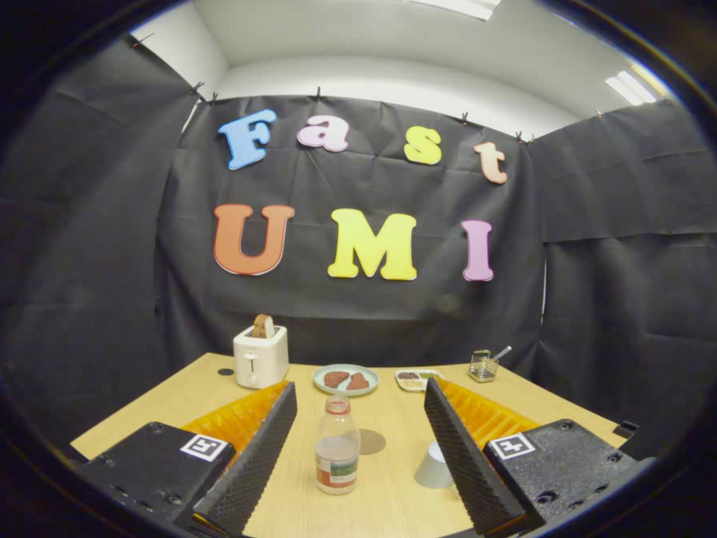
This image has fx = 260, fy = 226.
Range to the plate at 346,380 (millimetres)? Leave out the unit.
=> 736
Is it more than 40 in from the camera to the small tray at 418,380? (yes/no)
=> no
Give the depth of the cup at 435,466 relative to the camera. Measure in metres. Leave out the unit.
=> 0.269
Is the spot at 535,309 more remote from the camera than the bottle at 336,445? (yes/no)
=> yes
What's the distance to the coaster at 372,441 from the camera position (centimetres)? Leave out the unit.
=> 41.5
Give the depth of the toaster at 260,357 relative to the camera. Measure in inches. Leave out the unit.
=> 24.1
